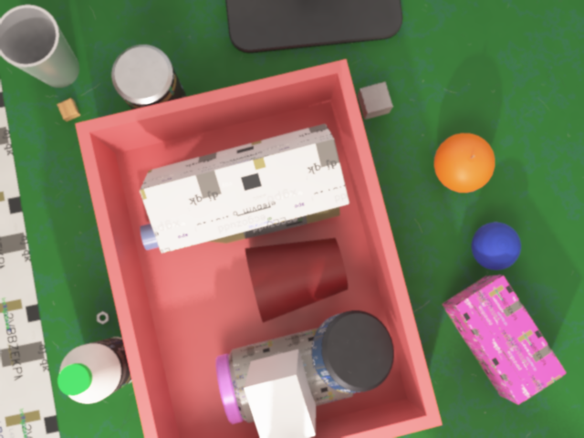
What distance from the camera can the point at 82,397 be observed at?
0.71m

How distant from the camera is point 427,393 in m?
0.73

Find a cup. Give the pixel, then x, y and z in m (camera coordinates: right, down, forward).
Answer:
(295, 275), at (0.004, 0.062, 0.779)

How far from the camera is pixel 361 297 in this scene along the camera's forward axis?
0.86m

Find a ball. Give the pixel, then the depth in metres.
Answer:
(495, 245), 0.814 metres

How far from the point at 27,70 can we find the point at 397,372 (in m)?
0.55

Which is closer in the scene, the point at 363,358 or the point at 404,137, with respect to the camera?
the point at 363,358

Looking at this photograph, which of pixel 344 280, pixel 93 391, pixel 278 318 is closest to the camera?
pixel 93 391

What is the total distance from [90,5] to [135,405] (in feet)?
1.64

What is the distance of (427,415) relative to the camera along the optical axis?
73.1cm

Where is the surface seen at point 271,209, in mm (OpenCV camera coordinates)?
(-21, -10, 732)

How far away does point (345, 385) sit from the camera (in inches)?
28.53

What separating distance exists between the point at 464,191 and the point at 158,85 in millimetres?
374

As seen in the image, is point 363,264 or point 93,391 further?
point 363,264

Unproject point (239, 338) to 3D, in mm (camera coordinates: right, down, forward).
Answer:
(-63, 145, 852)

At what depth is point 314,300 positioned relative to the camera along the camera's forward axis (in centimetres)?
80.0

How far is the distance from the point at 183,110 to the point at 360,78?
0.25 meters

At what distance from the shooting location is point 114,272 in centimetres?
74.2

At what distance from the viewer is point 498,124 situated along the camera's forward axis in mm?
885
